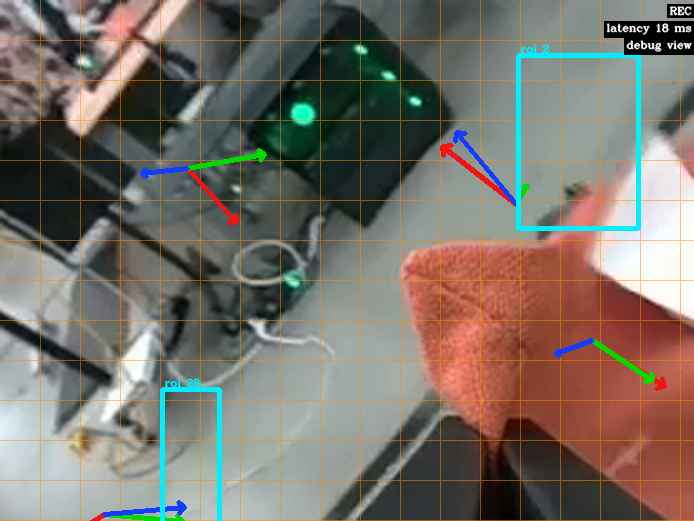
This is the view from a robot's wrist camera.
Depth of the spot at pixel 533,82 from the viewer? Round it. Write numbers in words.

seven feet

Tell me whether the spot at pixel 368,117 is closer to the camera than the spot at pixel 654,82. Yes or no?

no

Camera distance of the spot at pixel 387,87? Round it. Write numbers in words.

eight feet

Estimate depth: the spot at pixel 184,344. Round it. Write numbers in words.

ten feet

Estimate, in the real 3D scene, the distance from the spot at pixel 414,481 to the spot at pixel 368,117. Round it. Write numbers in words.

eight feet

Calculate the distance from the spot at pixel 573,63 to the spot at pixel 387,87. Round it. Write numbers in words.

two feet

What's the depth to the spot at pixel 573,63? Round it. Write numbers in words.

seven feet

